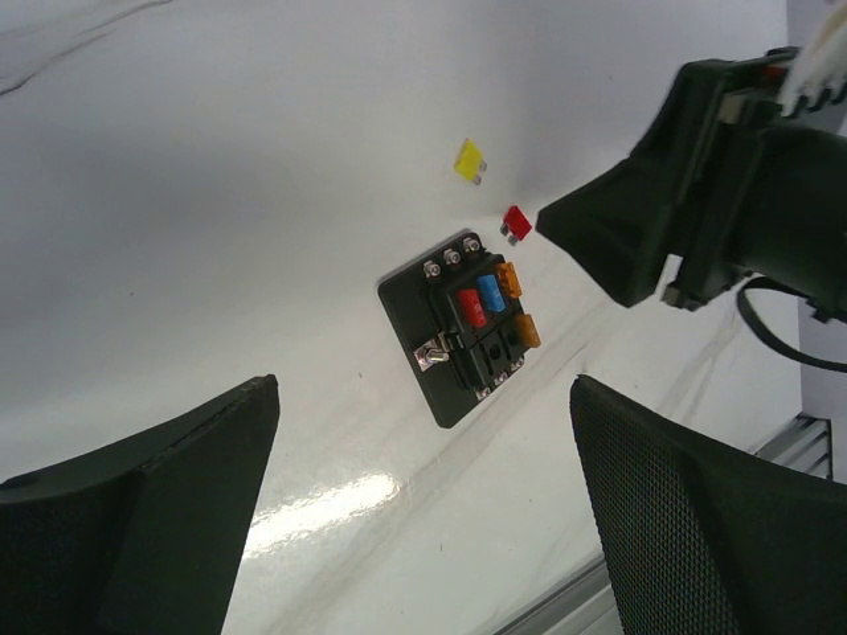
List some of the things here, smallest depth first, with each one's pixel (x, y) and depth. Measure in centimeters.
1. red blade fuse: [469, 299], 25.5 cm
2. black fuse box: [462, 327], 25.8 cm
3. blue blade fuse: [491, 295], 26.2 cm
4. yellow blade fuse: [506, 274], 26.8 cm
5. yellow blade fuse: [527, 332], 28.3 cm
6. yellow blade fuse: [470, 163], 28.6 cm

